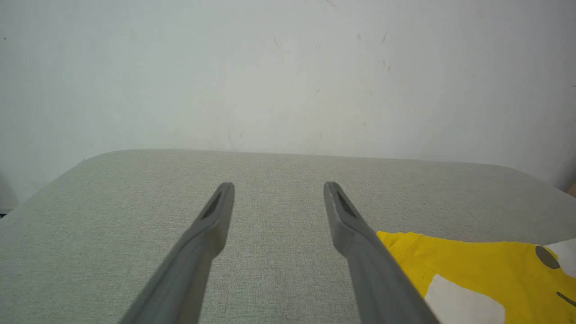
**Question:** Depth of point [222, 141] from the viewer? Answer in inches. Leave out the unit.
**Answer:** 24.8

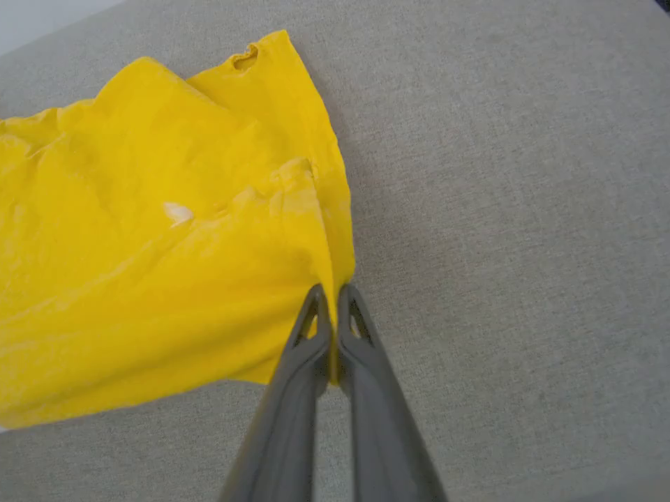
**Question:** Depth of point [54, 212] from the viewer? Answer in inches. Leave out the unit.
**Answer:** 8.8

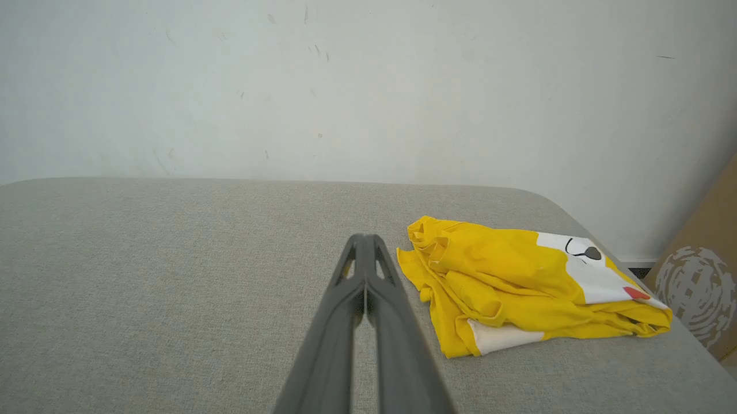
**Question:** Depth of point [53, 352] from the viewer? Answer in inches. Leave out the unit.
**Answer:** 8.6

